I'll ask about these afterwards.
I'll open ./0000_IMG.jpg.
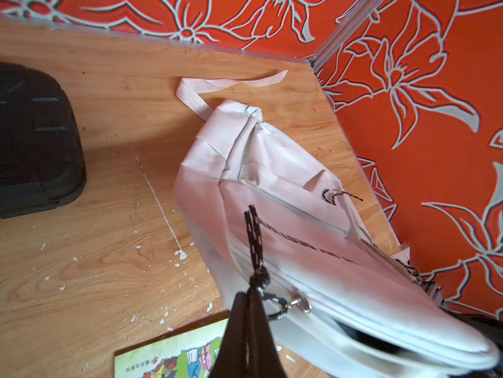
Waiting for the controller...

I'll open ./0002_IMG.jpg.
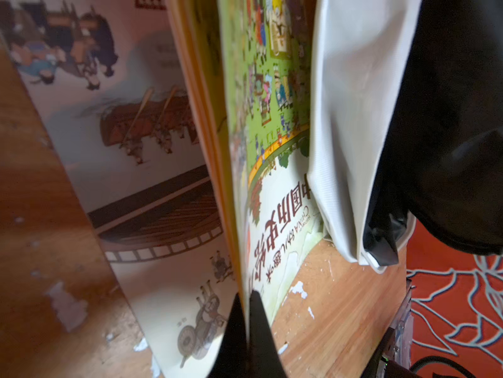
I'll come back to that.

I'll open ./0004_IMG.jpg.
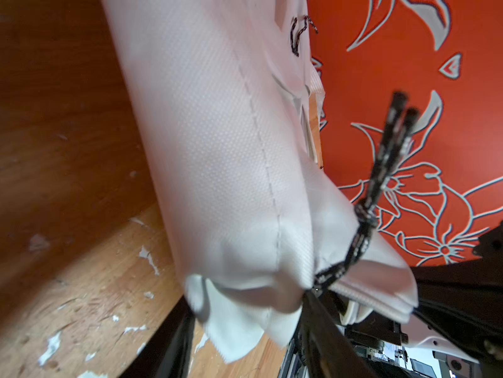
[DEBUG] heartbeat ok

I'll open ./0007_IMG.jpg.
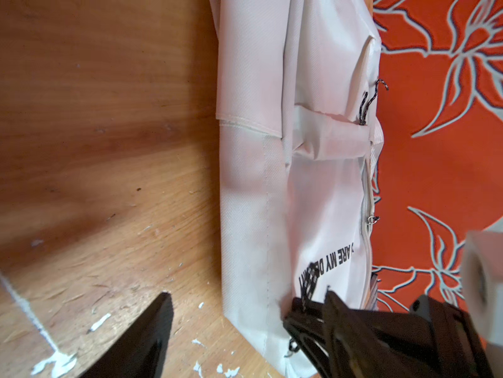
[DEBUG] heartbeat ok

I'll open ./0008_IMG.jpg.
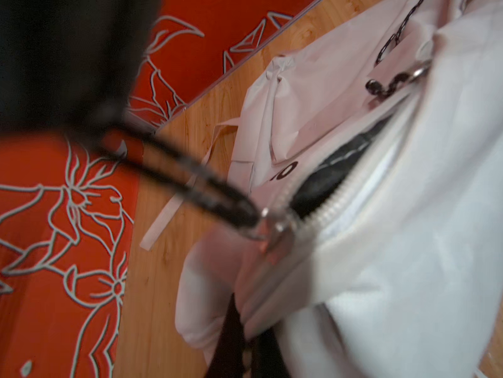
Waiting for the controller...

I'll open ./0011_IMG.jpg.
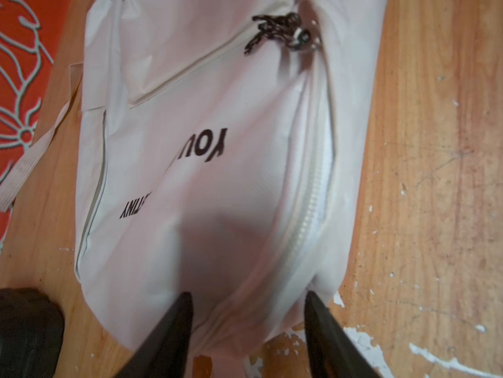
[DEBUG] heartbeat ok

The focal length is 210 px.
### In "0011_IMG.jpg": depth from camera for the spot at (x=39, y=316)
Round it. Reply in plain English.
Roughly 26cm.

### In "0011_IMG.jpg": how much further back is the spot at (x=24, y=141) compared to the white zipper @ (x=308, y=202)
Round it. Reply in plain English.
Roughly 34cm.

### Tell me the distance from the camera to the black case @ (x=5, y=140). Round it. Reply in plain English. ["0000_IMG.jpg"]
It's 19cm away.

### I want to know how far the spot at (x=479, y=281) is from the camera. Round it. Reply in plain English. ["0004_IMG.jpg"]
Looks like 12cm.

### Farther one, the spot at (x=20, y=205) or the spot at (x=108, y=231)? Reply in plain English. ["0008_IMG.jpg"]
The spot at (x=108, y=231) is farther.

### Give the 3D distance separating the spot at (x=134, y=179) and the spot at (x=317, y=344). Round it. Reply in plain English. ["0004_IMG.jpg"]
They're about 12cm apart.

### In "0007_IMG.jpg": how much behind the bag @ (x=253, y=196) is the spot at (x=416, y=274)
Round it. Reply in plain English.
Looks like 42cm.

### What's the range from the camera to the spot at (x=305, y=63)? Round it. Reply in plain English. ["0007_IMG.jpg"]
About 19cm.

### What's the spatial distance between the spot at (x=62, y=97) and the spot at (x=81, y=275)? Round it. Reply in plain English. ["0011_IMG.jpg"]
Roughly 35cm in a straight line.

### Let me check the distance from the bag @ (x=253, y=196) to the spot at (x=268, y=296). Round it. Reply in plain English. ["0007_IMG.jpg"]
Around 7cm.

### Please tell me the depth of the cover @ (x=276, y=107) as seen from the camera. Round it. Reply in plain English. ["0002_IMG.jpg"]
It's about 13cm away.

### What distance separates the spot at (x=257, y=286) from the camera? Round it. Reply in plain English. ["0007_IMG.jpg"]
It's roughly 15cm from the lens.

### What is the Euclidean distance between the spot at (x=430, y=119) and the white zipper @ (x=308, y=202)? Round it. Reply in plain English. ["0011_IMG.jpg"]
Roughly 13cm in a straight line.

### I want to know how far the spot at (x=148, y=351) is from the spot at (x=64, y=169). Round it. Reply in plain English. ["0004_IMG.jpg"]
roughly 8cm

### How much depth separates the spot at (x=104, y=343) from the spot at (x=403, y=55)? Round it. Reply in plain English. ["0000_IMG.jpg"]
Roughly 32cm farther from the camera.

